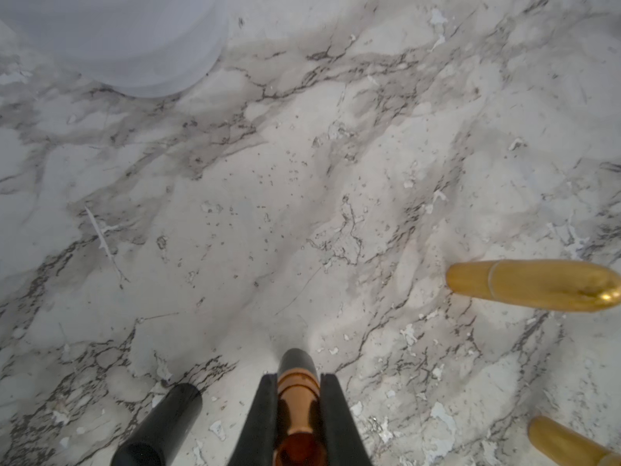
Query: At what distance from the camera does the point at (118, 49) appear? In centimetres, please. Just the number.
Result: 10.0
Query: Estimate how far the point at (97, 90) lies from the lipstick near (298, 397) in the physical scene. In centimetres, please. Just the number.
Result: 18.6
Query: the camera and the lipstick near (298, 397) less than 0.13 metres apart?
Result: yes
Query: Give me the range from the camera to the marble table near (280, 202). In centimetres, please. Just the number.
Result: 15.1
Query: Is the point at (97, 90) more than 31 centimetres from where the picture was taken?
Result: no
